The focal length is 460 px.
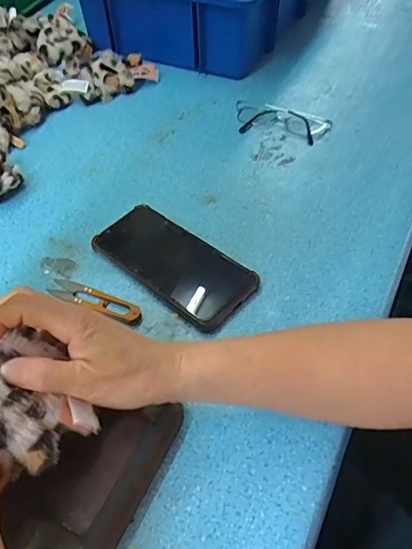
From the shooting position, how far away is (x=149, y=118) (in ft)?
2.07

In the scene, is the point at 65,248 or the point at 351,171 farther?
the point at 351,171

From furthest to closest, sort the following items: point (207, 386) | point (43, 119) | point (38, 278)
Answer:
point (43, 119) → point (38, 278) → point (207, 386)

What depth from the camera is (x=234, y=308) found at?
42.1 cm

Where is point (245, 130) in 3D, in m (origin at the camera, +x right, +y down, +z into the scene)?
(0.049, -0.183, 0.609)

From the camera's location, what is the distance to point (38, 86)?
643 millimetres

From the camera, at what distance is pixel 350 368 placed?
0.30 m

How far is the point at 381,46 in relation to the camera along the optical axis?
2.425ft

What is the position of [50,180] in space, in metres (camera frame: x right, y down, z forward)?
(-0.191, -0.114, 0.558)

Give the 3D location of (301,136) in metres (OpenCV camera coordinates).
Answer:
(0.116, -0.168, 0.590)

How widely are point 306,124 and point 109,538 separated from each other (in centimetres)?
51.0

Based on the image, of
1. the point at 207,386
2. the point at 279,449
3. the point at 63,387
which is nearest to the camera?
the point at 63,387

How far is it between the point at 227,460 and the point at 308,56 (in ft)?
2.01

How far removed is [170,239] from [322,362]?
9.09 inches

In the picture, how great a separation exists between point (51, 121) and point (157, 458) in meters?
0.49

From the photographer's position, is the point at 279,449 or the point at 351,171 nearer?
the point at 279,449

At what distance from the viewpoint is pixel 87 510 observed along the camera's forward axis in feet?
0.89

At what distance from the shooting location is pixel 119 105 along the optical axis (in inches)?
25.63

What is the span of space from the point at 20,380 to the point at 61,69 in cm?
57.8

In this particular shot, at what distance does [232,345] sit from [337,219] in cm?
25.1

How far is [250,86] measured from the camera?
2.146 feet

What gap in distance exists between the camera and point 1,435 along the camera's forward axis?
24.8 cm

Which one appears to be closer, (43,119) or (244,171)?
(244,171)
